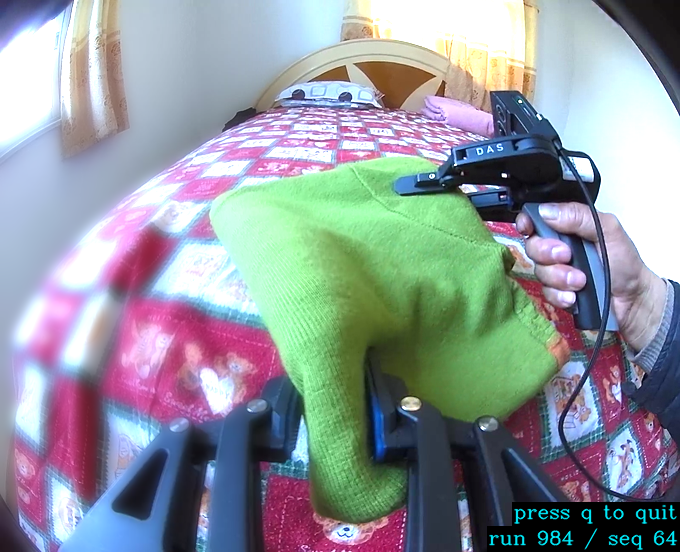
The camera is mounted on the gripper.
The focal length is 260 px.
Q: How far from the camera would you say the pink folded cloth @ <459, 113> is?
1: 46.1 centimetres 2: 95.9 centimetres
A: 2
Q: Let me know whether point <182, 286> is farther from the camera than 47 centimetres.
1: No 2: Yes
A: 1
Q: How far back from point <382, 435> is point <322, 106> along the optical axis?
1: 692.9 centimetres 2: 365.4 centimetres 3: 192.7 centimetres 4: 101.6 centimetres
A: 4
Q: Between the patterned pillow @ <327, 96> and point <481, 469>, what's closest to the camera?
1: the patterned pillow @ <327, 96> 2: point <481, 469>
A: 2
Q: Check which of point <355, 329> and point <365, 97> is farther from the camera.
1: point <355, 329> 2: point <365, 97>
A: 2
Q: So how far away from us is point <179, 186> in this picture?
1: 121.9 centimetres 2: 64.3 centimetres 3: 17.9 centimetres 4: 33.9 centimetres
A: 4
